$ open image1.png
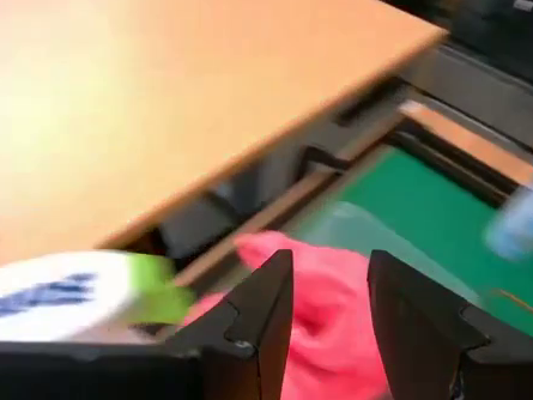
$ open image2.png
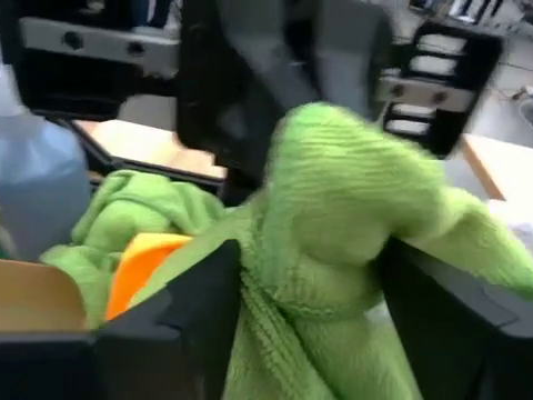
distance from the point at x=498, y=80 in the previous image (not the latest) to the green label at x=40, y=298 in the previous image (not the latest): 131.7 inches
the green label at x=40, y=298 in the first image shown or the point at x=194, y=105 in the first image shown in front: the green label at x=40, y=298 in the first image shown
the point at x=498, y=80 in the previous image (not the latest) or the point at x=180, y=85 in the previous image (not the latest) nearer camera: the point at x=180, y=85 in the previous image (not the latest)
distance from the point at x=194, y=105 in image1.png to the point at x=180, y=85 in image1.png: 2.4 inches
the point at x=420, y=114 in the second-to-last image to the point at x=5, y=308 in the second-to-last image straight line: 29.5 inches
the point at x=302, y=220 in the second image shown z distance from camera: 3.3 inches
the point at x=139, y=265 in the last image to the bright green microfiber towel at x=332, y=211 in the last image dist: 10.4 inches
